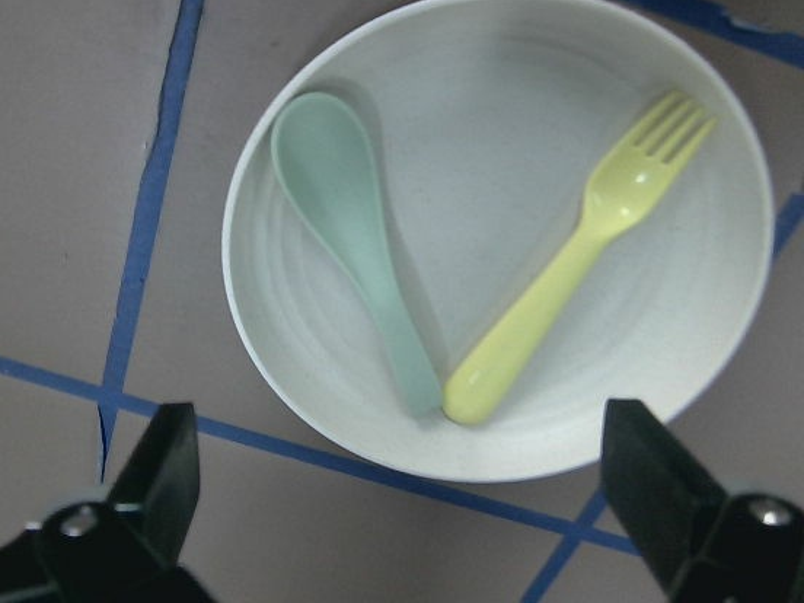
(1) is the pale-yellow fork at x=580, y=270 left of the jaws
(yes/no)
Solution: No
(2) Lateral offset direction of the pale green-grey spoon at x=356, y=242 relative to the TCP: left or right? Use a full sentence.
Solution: Relative to the gripper, the pale green-grey spoon at x=356, y=242 is on the left.
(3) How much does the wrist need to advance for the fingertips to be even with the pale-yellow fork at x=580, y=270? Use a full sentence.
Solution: The approach-axis offset between the TCP and the pale-yellow fork at x=580, y=270 is 0.110 m.
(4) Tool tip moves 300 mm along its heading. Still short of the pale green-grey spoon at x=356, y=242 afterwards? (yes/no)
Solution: No
